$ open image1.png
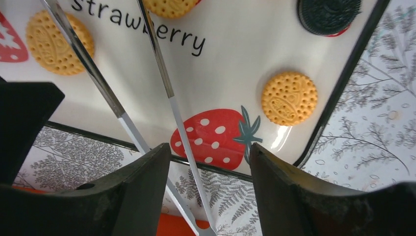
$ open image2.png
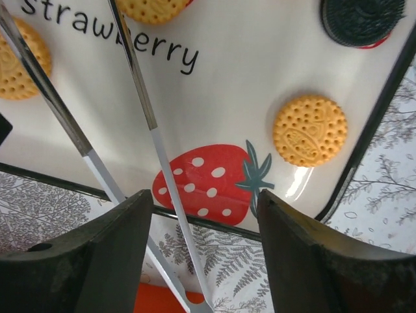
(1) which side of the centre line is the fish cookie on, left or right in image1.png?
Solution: right
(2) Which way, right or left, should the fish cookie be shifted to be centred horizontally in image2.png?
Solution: left
